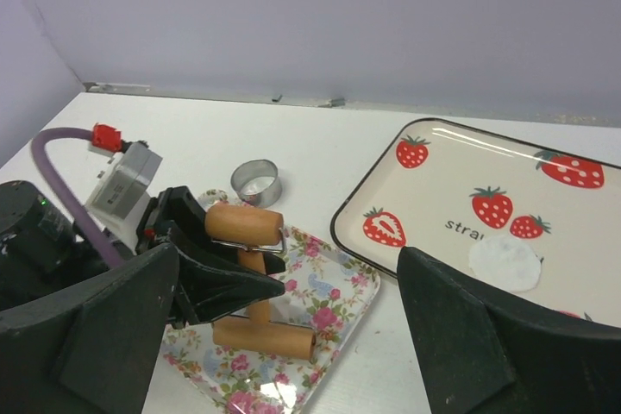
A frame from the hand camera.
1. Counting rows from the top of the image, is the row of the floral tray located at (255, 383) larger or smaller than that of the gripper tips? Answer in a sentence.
The row number is larger for the floral tray located at (255, 383).
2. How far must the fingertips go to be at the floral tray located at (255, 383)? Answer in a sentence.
The floral tray located at (255, 383) is 0.292 meters away.
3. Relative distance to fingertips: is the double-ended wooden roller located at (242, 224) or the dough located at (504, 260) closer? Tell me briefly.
the double-ended wooden roller
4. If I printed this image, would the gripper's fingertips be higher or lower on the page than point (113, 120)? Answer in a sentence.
The gripper's fingertips are lower in the image.
